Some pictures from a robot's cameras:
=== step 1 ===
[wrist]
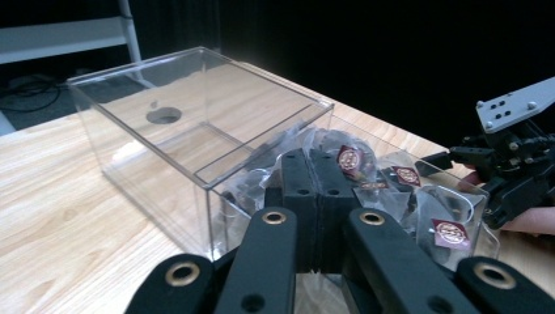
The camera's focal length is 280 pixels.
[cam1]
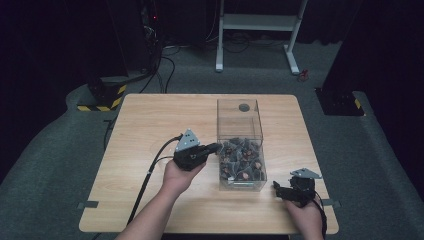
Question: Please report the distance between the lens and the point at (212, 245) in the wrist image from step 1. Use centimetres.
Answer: Estimated at 21.0 centimeters.

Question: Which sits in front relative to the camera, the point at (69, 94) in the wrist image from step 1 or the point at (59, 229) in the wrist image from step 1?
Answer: Looks like the point at (59, 229) in the wrist image from step 1.

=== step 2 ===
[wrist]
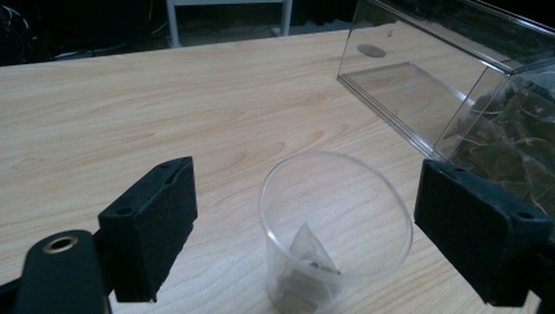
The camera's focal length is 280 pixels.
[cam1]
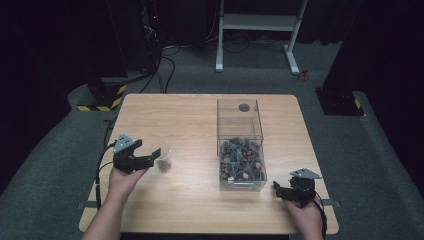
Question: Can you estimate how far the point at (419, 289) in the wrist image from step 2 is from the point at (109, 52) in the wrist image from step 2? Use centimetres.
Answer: About 177.7 centimeters apart.

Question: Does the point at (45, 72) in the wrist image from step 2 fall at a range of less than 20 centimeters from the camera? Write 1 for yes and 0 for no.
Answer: 0

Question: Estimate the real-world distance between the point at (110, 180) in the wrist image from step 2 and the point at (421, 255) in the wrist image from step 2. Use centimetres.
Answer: Looks like 26.1 centimeters.

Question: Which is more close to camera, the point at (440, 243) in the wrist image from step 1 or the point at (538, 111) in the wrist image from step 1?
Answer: The point at (440, 243) in the wrist image from step 1 is nearer the lens.

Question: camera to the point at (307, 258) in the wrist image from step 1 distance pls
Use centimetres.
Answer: It's about 8.2 centimeters away.

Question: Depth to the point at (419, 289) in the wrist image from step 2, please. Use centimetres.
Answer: Maybe 20.3 centimeters.

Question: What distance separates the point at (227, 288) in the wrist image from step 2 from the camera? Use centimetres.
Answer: I'd say 19.0 centimeters.

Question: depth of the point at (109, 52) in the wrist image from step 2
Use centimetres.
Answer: The depth is 151.5 centimeters.

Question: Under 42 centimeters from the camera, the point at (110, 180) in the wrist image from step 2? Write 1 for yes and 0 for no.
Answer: 1

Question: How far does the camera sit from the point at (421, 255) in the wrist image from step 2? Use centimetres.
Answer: I'd say 22.2 centimeters.

